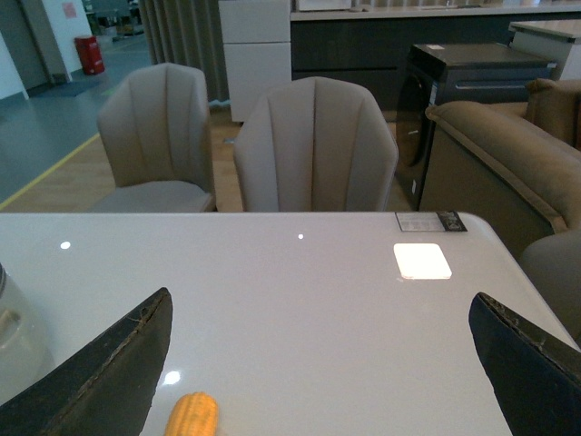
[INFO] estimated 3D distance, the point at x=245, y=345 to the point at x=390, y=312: 23.3 centimeters
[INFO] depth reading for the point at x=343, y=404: 44.2 centimeters
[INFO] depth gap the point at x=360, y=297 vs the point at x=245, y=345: 8.6 centimeters
